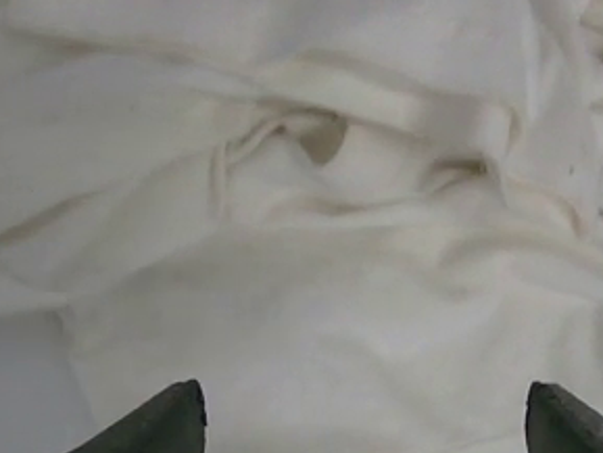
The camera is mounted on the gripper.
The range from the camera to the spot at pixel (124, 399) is 222 mm.
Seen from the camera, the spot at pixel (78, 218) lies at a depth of 206 mm.
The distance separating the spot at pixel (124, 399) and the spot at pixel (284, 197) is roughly 71 mm.
